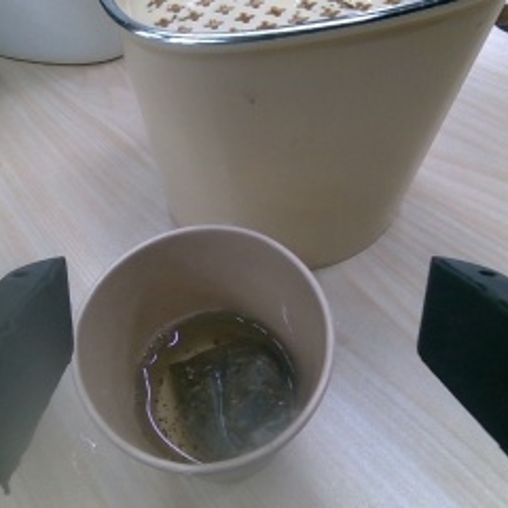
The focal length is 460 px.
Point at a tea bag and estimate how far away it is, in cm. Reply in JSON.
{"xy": [233, 382], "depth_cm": 16.6}
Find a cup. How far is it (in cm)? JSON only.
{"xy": [206, 267], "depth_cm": 16.3}
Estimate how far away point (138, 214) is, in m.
0.265
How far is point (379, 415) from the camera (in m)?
0.190
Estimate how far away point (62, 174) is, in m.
0.292
